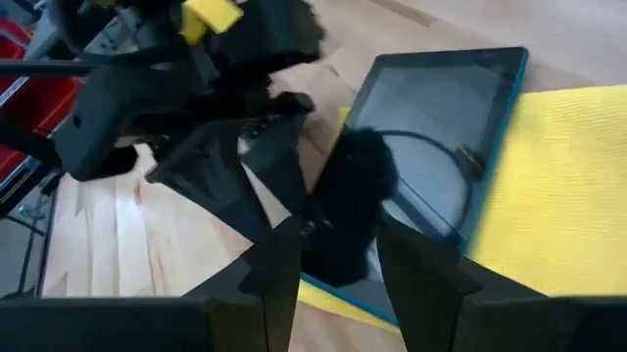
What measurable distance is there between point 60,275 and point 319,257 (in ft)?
1.260

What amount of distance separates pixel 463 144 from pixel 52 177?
2.228 ft

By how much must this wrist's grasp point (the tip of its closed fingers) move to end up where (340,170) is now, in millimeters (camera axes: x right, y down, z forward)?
(10, -24, 130)

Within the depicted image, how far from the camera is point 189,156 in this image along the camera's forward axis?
0.175 meters

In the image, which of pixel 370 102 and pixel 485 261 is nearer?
pixel 485 261

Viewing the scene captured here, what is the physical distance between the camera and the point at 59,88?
2268 mm

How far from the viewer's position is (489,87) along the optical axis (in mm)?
209

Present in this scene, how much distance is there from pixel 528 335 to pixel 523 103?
0.198 m

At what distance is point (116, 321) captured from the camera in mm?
34

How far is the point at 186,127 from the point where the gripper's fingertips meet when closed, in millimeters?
111

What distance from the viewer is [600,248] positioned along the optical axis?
15.0 centimetres

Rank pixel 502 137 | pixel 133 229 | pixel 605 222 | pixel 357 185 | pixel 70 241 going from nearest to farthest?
pixel 605 222, pixel 502 137, pixel 357 185, pixel 133 229, pixel 70 241

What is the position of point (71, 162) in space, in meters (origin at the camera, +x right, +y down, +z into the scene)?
(-0.111, -0.007, 0.146)

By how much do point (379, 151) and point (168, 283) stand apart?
8.85 inches

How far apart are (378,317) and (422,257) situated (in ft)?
0.407

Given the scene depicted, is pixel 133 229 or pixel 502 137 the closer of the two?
pixel 502 137

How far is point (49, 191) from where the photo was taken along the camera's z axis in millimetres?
564

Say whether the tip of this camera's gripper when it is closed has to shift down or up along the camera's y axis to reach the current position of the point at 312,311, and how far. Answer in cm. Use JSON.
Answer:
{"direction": "down", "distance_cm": 7.0}

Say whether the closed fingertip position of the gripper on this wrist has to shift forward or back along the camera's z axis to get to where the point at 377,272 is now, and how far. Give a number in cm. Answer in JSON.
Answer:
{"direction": "forward", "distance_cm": 8.0}

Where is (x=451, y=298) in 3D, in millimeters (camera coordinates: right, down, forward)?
(27, 24, 62)

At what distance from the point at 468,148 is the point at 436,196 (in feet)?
0.121

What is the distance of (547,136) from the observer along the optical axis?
184 millimetres

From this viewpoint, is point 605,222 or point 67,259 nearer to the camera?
point 605,222

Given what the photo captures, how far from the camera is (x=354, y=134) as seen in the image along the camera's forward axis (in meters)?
0.249

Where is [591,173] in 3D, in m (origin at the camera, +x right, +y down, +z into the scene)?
(0.146, -0.002, 0.166)

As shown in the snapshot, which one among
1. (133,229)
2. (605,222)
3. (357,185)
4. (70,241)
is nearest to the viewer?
(605,222)

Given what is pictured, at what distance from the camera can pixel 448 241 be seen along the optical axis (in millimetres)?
178
